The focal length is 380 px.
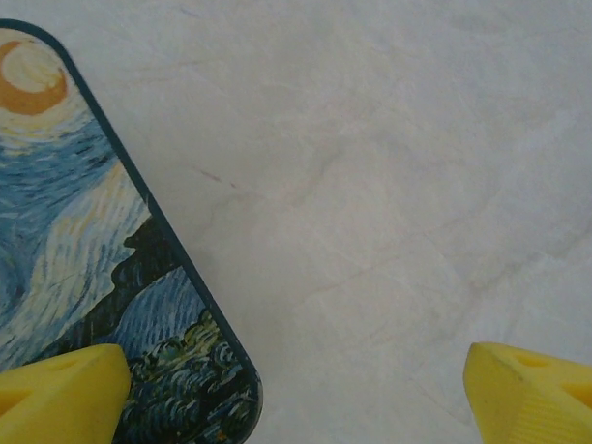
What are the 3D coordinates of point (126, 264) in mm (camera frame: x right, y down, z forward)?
(-43, 11, 96)

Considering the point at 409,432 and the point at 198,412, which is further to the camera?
the point at 409,432

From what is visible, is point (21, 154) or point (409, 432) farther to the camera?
point (409, 432)

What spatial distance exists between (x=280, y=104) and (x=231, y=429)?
0.151 meters

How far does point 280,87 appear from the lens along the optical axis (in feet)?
0.646

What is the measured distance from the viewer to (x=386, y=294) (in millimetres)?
198

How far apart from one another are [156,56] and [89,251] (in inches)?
4.91

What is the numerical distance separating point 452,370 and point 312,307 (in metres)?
0.086

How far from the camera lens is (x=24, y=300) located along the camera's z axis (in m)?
0.088

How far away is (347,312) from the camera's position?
0.626 ft

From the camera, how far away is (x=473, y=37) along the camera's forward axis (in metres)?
0.239

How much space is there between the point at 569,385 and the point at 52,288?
4.40 inches

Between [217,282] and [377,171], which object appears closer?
[217,282]

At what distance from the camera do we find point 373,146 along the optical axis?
208mm

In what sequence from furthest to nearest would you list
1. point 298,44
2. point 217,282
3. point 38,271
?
point 298,44
point 217,282
point 38,271

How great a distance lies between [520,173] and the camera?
235mm

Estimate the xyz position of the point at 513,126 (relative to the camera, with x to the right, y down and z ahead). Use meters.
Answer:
(0.136, -0.060, 0.238)

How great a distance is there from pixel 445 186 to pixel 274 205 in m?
0.101

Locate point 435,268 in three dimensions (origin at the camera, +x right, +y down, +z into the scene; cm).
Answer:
(7.7, 2.5, 20.9)

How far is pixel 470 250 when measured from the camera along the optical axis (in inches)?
8.53

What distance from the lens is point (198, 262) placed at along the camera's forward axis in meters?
0.174

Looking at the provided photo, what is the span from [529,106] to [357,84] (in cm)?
12.2

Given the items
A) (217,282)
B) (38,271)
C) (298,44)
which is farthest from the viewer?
(298,44)
